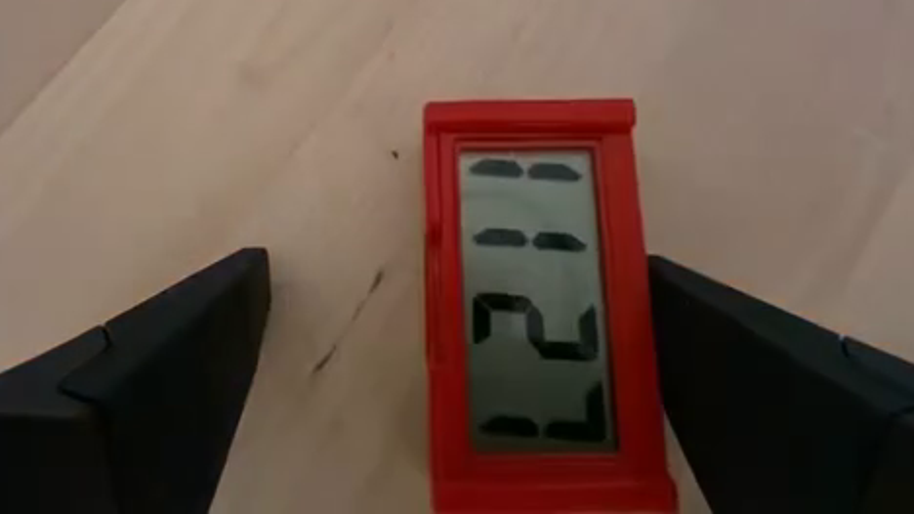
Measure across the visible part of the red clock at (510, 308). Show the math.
Physical span ≈ 3.4 cm
Opposite edges: (427, 311), (649, 305)
Span in the image = √((649 − 427)² + (311 − 305)²) = 222 px
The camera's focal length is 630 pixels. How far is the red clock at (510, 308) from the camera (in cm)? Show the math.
Depth = focal length × physical span / span in the image = 630 × 3.4 / 222 = 9.6 cm
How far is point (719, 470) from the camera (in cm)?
8.2
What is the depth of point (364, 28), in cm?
12.2
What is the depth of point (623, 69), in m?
0.119
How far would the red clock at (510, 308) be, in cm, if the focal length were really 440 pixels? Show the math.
Depth = focal length × physical span / span in the image = 440 × 3.4 / 222 = 6.7 cm
